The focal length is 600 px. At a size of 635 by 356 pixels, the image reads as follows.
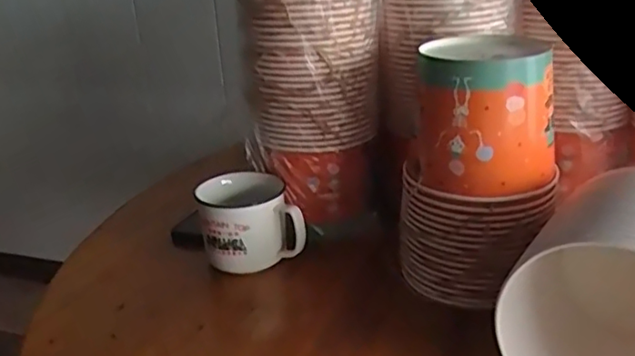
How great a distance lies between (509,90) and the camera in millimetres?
558

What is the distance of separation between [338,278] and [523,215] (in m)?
0.22

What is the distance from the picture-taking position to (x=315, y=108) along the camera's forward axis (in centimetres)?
69.1

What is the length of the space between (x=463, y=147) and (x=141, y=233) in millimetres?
505

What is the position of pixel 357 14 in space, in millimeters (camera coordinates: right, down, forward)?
(44, -182, 667)

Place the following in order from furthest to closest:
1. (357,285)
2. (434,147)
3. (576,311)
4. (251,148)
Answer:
(251,148) > (357,285) > (434,147) > (576,311)

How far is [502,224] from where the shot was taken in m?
0.58

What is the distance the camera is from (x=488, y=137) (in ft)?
1.85

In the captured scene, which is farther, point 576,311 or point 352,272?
point 352,272

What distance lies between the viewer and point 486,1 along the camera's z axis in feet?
2.18

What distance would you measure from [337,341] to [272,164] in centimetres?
24.5

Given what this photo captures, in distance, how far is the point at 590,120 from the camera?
2.354ft

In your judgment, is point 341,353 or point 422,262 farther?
point 422,262

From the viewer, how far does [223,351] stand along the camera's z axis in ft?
1.94

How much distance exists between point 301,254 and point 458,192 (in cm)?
23.5

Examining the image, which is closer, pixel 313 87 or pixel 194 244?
pixel 313 87

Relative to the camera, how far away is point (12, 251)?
2.34 m

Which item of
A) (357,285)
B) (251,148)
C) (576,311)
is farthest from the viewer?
(251,148)

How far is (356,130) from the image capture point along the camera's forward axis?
71.7 cm

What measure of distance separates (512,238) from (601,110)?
23.6 centimetres

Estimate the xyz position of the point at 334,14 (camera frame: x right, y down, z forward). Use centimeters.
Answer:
(1.8, -17.8, 65.2)

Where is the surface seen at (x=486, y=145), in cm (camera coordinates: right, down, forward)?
(15.9, -3.0, 56.6)

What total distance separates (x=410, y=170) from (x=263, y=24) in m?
0.23
